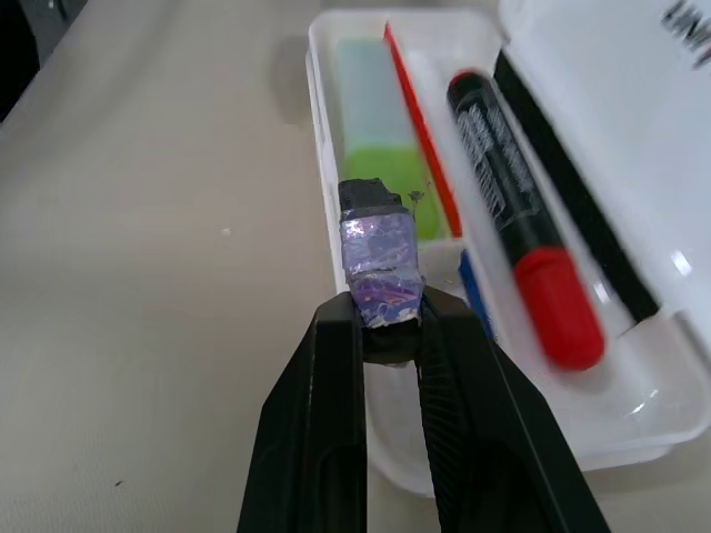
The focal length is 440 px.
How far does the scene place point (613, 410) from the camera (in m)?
0.129

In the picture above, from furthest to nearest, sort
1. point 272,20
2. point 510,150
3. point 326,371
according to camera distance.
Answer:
point 272,20 → point 510,150 → point 326,371

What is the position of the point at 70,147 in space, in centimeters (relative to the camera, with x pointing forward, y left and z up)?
(18.5, 11.9, 5.1)

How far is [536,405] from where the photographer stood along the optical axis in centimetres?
6.4

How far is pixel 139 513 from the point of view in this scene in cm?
11.3

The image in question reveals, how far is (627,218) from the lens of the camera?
0.145 metres

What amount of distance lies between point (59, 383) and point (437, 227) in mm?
125

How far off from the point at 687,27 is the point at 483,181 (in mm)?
73

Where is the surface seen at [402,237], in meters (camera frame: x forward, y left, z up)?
(0.095, -0.012, 0.006)

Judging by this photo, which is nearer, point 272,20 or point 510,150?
point 510,150

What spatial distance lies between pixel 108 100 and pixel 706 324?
24.6cm

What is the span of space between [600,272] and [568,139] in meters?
0.053

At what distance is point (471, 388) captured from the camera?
0.064 m

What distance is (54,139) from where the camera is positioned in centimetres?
18.7

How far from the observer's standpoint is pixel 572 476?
5.7cm

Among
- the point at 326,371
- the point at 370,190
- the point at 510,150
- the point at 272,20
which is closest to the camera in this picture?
the point at 326,371

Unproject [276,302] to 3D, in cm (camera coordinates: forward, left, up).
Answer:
(14.3, 2.4, -1.2)

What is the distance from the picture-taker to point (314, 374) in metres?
0.066

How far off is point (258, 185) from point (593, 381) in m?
0.134

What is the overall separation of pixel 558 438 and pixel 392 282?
4.1cm

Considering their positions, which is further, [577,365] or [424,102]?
[424,102]

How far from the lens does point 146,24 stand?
235 mm

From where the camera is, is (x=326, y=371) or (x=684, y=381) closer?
(x=326, y=371)
